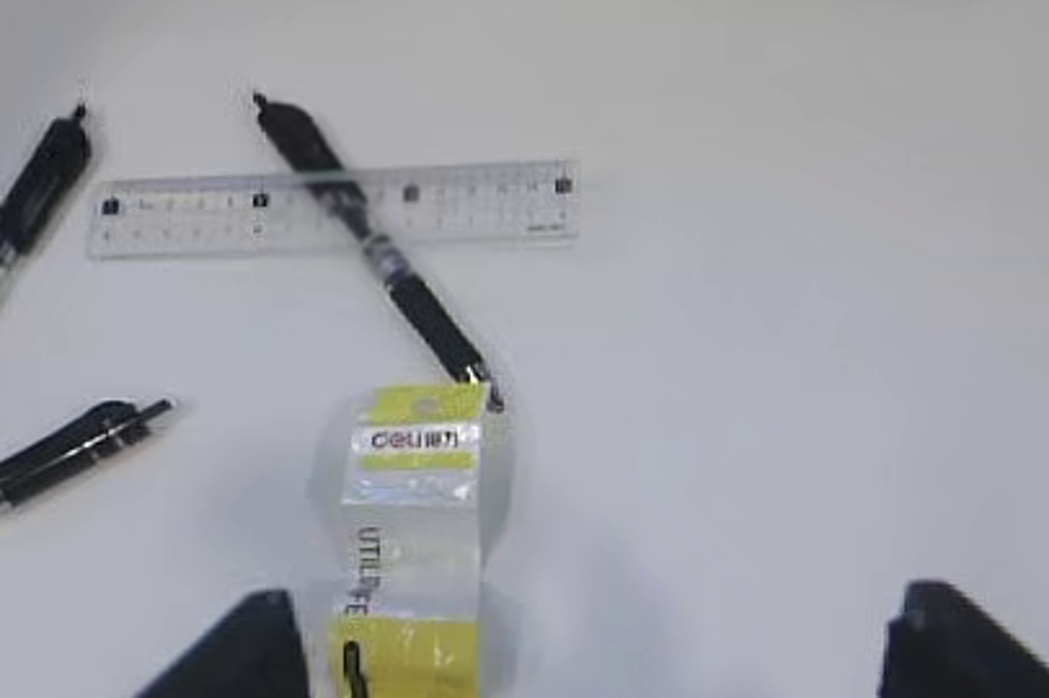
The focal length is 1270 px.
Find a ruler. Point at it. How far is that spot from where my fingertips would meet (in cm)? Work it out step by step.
Where the fingertips would meet: at (588, 622), depth ≈ 12.1 cm
Ruler: at (151, 218), depth ≈ 42.0 cm
Forward = object depth - fingertip depth = 42.0 - 12.1 = 29.9 cm
Right of the fingertips ≈ -14.7 cm
Down from the fingertips ≈ -7.1 cm
Straight-line distance = sqrt(forward^2 + right^2 + down^2) = sqrt(29.9^2 + (-14.7)^2 + (-7.1)^2) = 34.1 cm
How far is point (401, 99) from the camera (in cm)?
44.9
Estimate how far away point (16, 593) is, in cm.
36.4
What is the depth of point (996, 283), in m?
0.42
